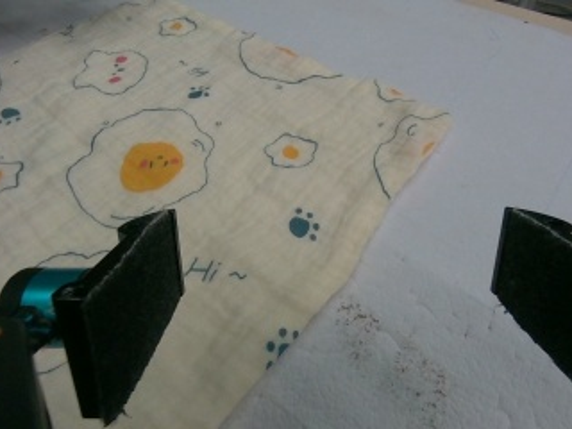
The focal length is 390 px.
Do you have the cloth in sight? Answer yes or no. Yes.
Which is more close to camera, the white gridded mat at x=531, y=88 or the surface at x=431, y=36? Not in view.
